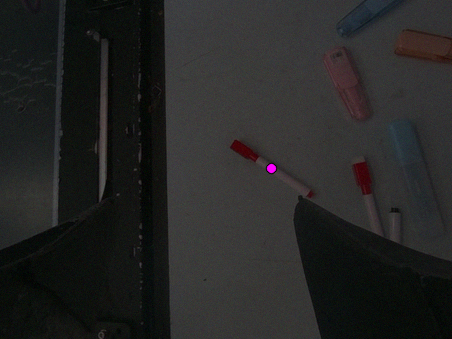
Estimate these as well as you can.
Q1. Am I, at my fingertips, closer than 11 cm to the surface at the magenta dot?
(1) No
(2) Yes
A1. (1)

